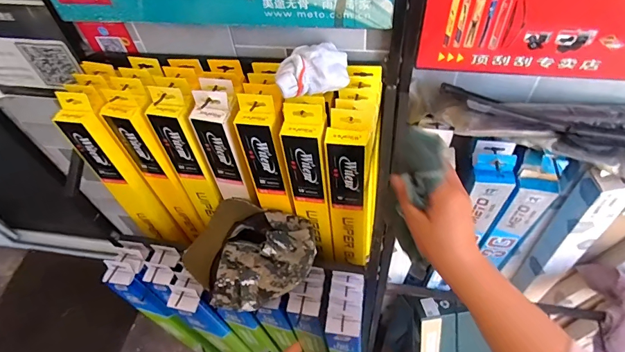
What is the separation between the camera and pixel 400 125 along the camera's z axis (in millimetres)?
588

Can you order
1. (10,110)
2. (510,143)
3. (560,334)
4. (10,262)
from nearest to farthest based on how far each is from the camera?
(560,334) < (510,143) < (10,110) < (10,262)

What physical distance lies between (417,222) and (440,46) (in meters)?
0.248

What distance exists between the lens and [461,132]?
0.526 meters

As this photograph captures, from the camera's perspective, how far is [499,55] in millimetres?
507

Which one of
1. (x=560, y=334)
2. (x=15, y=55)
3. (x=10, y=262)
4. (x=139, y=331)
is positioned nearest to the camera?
(x=560, y=334)

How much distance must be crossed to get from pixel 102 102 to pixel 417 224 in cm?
49.0

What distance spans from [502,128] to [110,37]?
24.07 inches

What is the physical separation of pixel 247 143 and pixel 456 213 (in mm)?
305

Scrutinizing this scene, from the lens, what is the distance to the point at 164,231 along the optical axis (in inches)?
31.70

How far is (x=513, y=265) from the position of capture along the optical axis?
808mm

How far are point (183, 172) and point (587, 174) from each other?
0.629m

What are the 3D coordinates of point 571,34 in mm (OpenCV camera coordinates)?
(313, -172, 469)

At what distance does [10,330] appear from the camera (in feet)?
4.982

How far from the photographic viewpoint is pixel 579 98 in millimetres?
544

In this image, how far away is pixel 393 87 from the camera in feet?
1.886

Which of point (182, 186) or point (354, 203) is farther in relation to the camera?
point (182, 186)

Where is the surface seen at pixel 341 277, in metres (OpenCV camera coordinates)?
(0.049, 0.174, 0.665)

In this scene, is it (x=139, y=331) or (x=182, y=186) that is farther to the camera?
(x=139, y=331)

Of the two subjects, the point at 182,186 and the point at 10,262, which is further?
the point at 10,262

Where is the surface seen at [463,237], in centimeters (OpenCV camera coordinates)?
(15.5, 6.3, 39.8)

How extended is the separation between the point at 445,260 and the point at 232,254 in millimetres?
370

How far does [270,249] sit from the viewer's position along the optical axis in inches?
24.61
